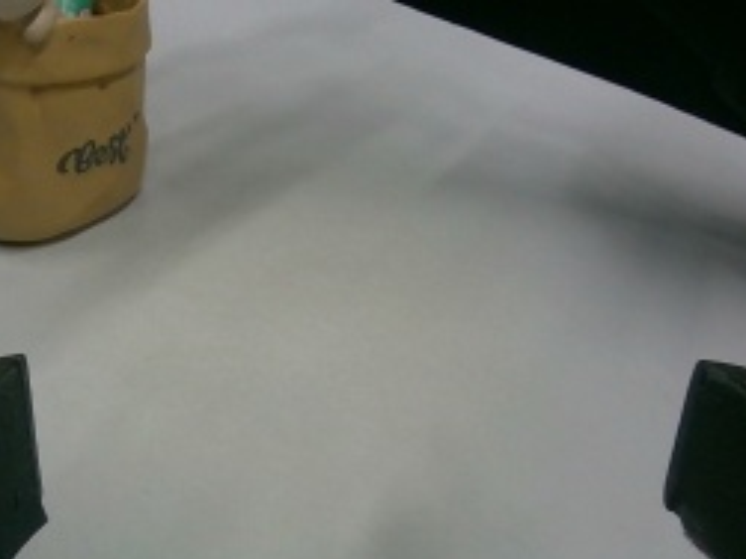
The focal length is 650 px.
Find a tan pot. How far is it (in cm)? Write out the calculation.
Location: (25, 117)
Edges: (26, 43), (26, 242)
Size in the image = 242 - 43 = 199 px
Actual size: about 6.7 cm
Depth = focal length * actual size / size in the image = 650 * 6.7 / 199 = 21.9 cm
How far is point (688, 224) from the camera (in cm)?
34.2
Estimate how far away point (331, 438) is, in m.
0.199
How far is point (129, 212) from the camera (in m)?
0.262
